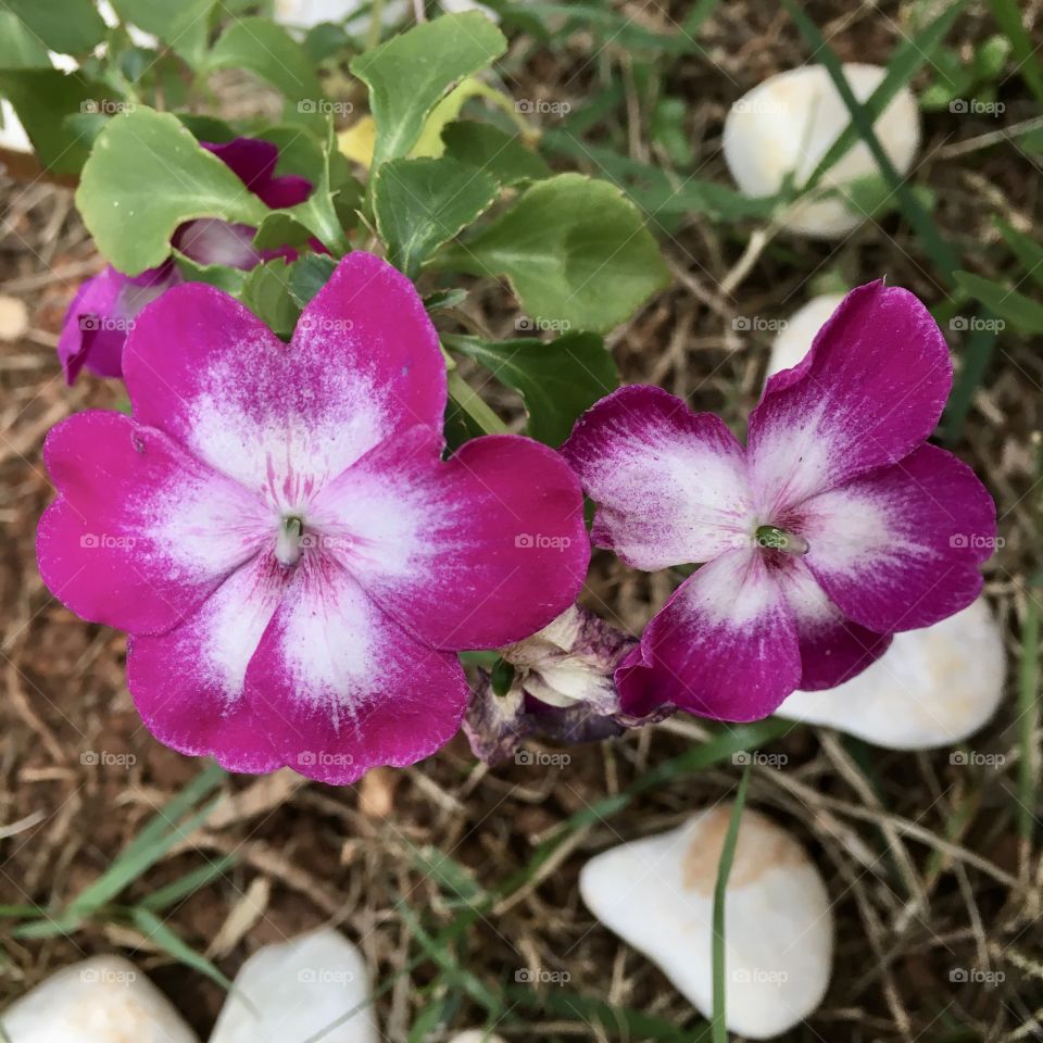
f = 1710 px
1. Could you estimate how far the smooth white stone at (753, 915) is from the camera? Tell me briefly.
The smooth white stone at (753, 915) sits about 0.204 m away.
2. How far is the spot at (657, 678) from me, looking through this camera? Tell me briefly.
It's roughly 0.152 m from the lens.
3. I'd like the distance from the camera to the flower petal at (289, 386). Tell me briefly.
It's roughly 0.151 m from the lens.
4. I'm wondering how far the flower petal at (289, 386) is from the white and pink flower at (303, 531). Tell me briefly.
It comes to 0.013 m.
